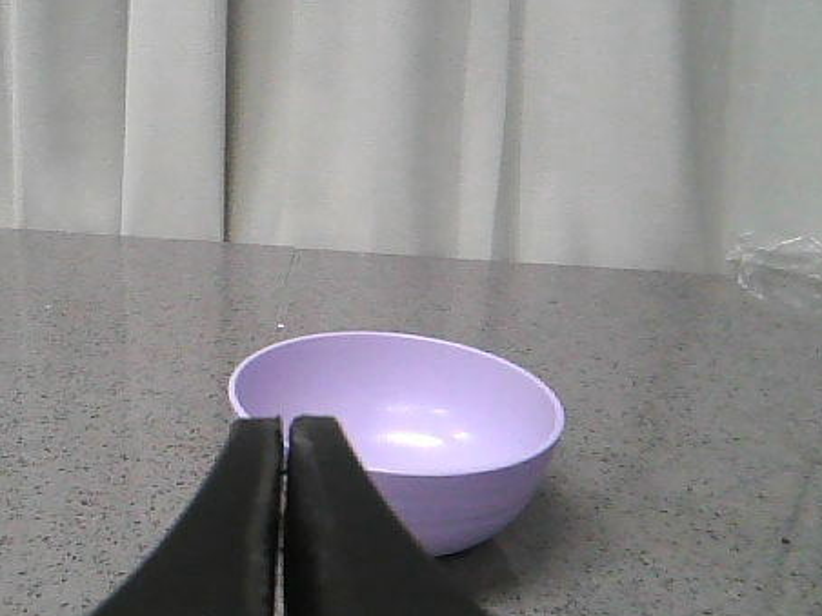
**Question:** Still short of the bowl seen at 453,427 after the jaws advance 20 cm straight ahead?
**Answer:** Yes

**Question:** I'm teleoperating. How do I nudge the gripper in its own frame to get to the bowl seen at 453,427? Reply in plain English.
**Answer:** Using the gripper's own axes, the move from the fingertips to the bowl seen at 453,427 is 3.0 in to the right, 5.8 in down and 9.9 in forward.

